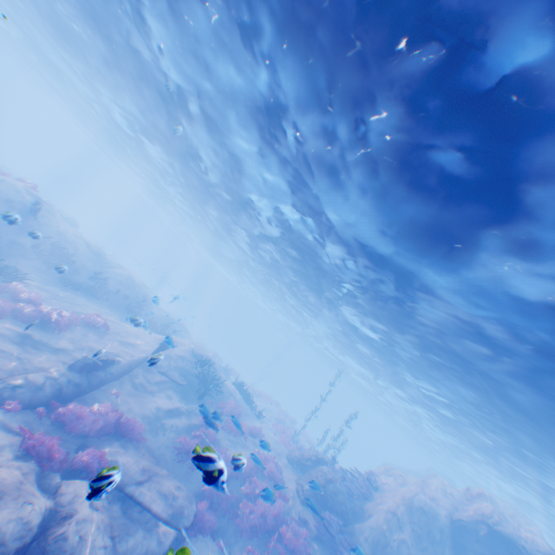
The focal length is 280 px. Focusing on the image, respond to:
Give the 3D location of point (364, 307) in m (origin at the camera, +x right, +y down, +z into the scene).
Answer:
(5.86, 2.01, 18.66)

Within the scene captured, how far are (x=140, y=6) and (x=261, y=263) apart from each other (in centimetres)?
2160

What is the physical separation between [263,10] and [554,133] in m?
7.65

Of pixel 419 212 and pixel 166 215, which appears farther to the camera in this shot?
pixel 166 215

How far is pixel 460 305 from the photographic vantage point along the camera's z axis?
11.2m

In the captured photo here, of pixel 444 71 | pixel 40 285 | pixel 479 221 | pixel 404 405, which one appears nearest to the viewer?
pixel 444 71

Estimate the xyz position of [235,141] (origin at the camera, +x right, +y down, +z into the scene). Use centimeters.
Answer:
(-215, -693, 1418)

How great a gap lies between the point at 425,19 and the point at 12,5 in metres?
36.7

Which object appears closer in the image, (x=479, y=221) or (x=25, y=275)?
(x=479, y=221)

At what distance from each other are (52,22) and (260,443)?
1207 inches

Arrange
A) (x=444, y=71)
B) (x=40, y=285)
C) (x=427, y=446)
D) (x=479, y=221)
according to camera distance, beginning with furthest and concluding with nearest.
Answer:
(x=427, y=446) → (x=40, y=285) → (x=479, y=221) → (x=444, y=71)

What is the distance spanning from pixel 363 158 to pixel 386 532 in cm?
1734

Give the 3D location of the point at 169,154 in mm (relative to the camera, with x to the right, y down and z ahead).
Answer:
(-9410, -10695, 24188)

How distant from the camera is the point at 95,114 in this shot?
3350 cm

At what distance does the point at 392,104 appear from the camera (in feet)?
23.0

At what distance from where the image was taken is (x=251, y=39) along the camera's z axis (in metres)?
8.62

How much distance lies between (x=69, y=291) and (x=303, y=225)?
15590mm

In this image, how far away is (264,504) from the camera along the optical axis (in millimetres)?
12406

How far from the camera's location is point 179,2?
31.4 feet

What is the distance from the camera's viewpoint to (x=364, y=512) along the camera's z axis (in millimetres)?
14945

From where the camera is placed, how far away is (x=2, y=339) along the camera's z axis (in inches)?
407

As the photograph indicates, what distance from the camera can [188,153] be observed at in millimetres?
20547

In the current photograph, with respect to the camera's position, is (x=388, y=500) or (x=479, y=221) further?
(x=388, y=500)
